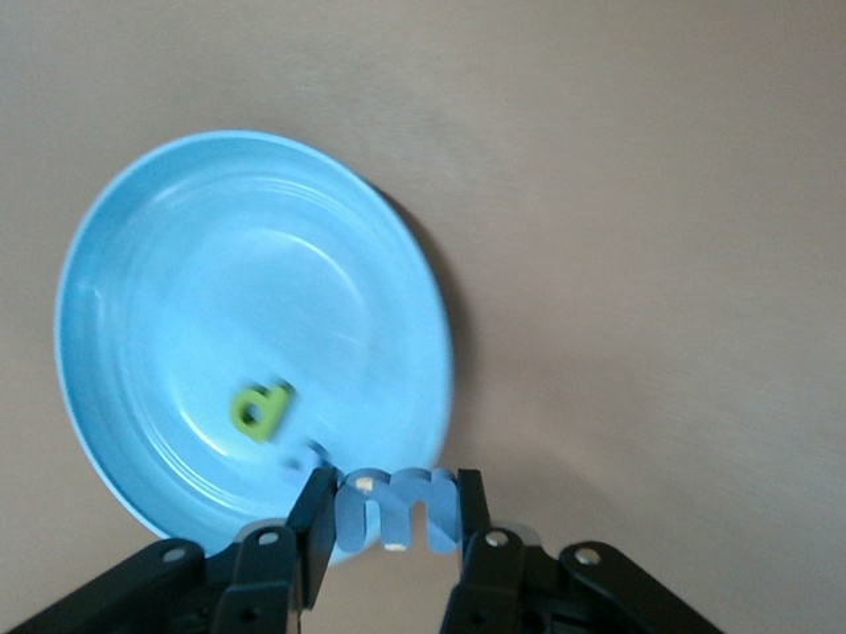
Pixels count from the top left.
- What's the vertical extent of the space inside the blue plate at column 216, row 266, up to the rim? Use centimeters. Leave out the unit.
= 2.0
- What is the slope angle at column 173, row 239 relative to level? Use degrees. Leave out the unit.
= 20
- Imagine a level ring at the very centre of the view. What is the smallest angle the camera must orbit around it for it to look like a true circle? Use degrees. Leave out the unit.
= 16
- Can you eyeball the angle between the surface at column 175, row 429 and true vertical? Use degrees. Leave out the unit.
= 80
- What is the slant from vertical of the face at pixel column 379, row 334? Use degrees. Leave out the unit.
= 75
